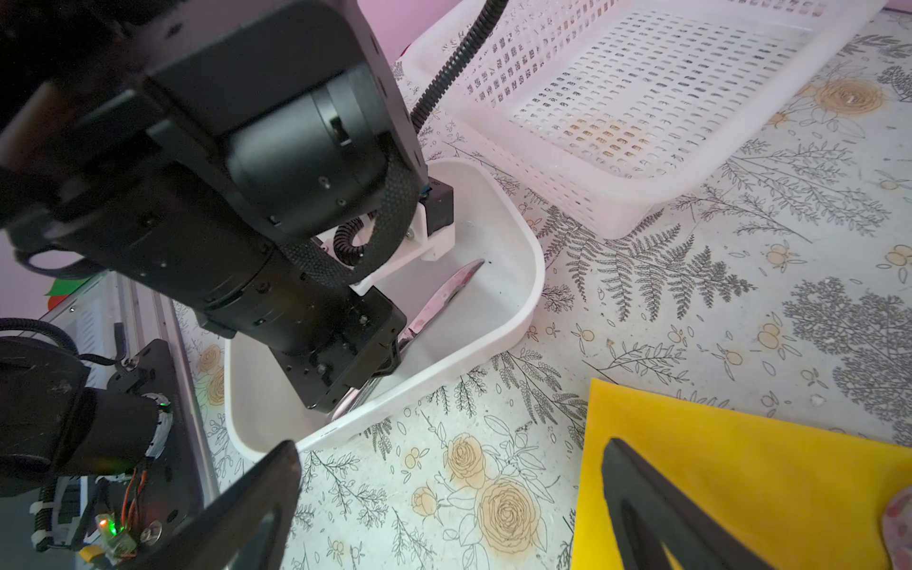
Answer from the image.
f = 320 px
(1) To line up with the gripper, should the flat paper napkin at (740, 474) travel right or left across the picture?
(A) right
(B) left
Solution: B
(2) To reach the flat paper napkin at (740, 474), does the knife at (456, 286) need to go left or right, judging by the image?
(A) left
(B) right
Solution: B
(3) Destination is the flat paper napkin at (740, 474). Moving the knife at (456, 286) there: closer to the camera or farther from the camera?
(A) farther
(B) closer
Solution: B
